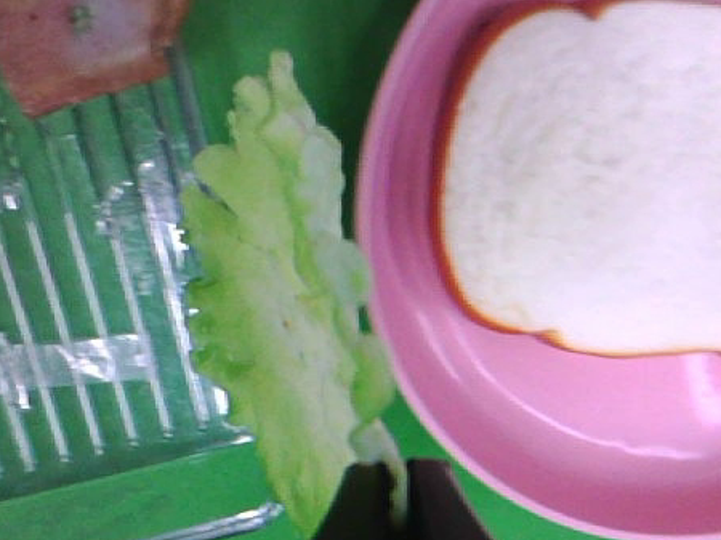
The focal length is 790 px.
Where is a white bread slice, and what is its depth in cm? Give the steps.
Location: (662, 169)
Opposite edges: (644, 352), (689, 1)
Span in pixels = √((689 - 644)² + (352 - 1)²) = 354 px
True span ≈ 9.7 cm
Depth = focal length · true span / span in pixels = 790 · 9.7 / 354 = 21.6 cm
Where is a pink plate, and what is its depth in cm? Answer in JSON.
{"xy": [691, 449], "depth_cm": 26.0}
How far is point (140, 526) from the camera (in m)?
0.222
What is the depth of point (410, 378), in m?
0.227
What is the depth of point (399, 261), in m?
0.230
